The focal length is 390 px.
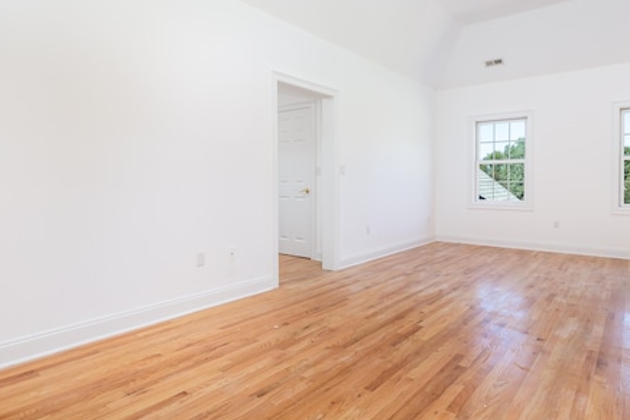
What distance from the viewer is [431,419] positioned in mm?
1692

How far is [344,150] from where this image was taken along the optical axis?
471cm

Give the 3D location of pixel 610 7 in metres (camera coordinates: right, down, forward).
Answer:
(3.66, -2.50, 4.56)

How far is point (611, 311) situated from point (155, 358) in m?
3.42

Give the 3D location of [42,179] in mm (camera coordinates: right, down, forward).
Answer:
(-1627, -186, 2408)

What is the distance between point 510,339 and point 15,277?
3056 mm

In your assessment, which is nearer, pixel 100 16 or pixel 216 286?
pixel 100 16

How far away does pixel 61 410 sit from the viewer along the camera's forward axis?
1.85 meters

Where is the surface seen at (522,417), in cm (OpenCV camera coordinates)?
(91, 91, 168)

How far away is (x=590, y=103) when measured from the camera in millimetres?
5413

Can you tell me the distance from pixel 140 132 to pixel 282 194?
9.68 ft

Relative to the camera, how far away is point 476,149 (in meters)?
6.52

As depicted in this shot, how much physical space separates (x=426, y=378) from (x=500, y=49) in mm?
5363

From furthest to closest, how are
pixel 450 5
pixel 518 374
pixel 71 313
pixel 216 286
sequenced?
pixel 450 5 → pixel 216 286 → pixel 71 313 → pixel 518 374

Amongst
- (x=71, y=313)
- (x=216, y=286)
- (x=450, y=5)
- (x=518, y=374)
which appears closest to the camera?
(x=518, y=374)

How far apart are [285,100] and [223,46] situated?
2082 millimetres

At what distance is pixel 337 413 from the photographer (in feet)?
5.76

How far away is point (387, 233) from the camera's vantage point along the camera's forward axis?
5.57 m

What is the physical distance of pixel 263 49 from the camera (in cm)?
365

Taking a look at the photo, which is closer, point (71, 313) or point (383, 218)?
point (71, 313)

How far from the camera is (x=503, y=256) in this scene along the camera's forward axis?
213 inches

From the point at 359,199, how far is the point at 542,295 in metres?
2.32

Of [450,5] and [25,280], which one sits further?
[450,5]
